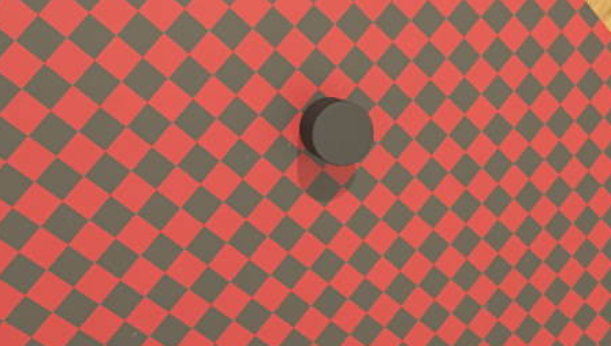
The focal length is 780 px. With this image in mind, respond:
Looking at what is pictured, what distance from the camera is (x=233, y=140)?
39.9 centimetres

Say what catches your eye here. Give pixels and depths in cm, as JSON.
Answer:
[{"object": "cylinder", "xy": [336, 130], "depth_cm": 39.0}]

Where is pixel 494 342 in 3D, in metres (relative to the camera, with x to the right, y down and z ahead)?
(0.116, 0.104, 0.472)

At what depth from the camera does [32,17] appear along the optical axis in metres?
0.361

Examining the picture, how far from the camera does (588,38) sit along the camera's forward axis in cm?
45.1

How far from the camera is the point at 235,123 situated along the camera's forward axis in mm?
398

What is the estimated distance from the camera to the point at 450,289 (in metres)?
0.455

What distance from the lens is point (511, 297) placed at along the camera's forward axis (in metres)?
0.470

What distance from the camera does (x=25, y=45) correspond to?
36.2cm

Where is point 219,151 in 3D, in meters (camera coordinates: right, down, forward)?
(-0.043, -0.011, 0.398)

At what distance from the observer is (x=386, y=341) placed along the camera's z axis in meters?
0.448
